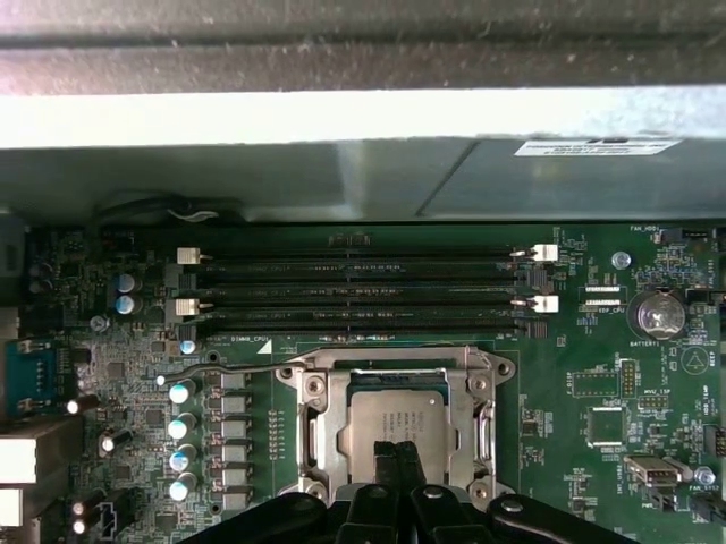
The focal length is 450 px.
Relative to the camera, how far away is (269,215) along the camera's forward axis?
0.193 m

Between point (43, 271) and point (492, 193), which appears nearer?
point (492, 193)

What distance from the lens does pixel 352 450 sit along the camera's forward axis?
0.612ft

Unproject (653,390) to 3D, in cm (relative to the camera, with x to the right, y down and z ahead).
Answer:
(12.8, 4.9, 19.5)

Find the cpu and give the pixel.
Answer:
(397, 422)

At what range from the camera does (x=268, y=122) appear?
46 mm

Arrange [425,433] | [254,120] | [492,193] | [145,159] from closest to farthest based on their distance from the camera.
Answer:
1. [254,120]
2. [145,159]
3. [492,193]
4. [425,433]

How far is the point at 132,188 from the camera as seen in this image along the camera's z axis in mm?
147

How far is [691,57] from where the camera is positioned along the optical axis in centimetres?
4.5

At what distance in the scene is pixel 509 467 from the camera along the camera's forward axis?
0.638 feet

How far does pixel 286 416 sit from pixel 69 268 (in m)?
0.115

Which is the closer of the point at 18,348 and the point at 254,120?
the point at 254,120

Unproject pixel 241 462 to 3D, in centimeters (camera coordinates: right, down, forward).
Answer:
(-5.1, 7.9, 19.1)

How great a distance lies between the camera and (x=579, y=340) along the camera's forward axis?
19.5 centimetres

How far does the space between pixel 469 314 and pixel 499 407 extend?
0.142 ft

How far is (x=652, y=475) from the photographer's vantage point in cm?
18.2

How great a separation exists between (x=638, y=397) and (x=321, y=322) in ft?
0.467
